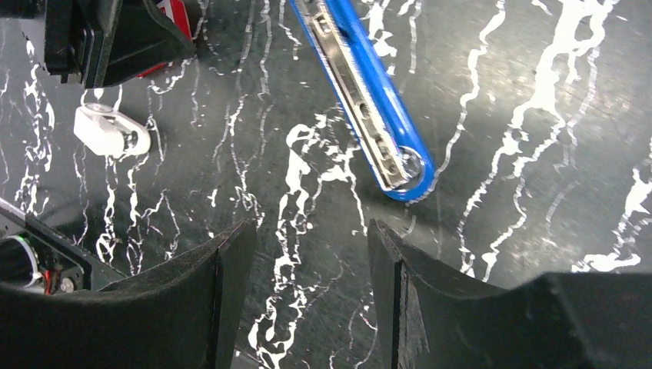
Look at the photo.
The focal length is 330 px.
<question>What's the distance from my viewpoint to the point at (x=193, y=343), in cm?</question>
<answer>I'd estimate 7.9 centimeters.</answer>
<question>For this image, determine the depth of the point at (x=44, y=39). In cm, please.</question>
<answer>16.6 centimeters or so.</answer>
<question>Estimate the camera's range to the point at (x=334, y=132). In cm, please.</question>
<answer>I'd say 22.9 centimeters.</answer>
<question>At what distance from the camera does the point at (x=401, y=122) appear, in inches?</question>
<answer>About 8.0 inches.</answer>
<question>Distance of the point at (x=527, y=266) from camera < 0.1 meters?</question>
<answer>nope</answer>
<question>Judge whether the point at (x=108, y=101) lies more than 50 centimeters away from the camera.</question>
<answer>nope</answer>
